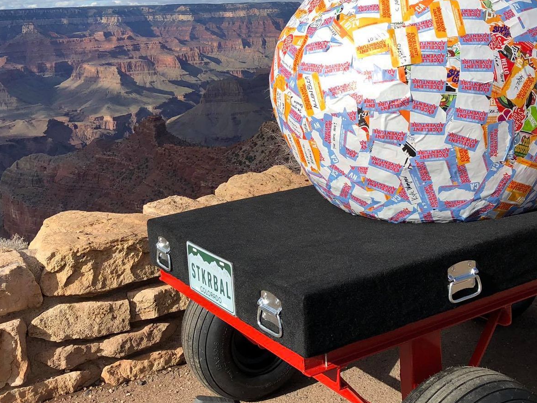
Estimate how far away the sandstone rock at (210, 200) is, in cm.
400.8
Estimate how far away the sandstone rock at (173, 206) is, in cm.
385.6
